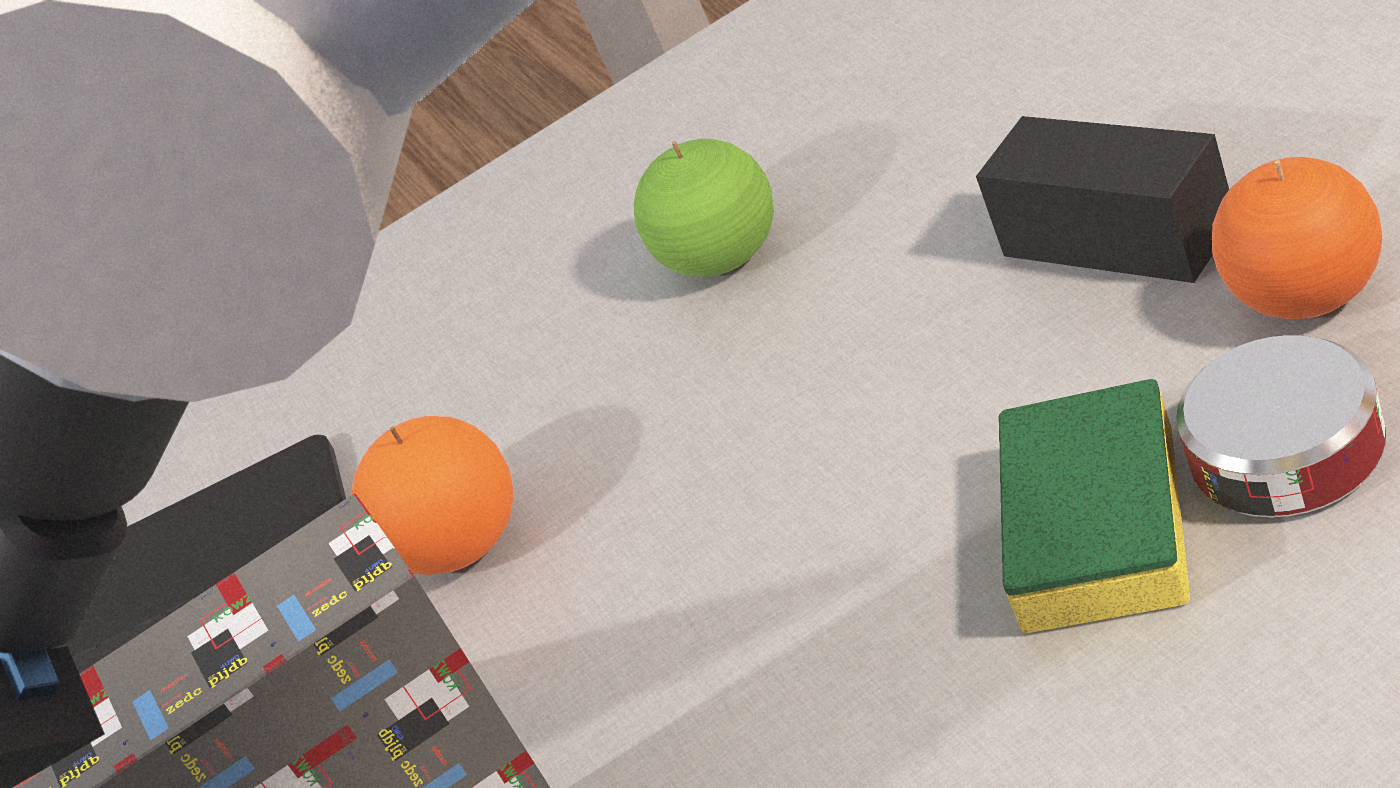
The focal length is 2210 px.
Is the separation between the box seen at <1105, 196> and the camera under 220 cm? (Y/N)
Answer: Y
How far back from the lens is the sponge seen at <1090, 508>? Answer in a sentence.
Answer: From the lens, the sponge seen at <1090, 508> is about 94.6 cm away.
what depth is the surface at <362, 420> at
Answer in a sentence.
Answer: The estimated depth of the surface at <362, 420> from the camera is 124.5 cm.
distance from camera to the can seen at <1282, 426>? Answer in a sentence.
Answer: By my estimate, the can seen at <1282, 426> is 93.6 cm from the camera.
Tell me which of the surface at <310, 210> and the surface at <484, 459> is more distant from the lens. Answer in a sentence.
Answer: Of the surface at <310, 210> and the surface at <484, 459>, the more remote from the camera is the surface at <484, 459>.
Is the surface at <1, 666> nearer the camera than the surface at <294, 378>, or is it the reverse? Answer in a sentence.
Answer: Weighing the surface at <1, 666> against the surface at <294, 378> for camera distance, the nearer is the surface at <1, 666>.
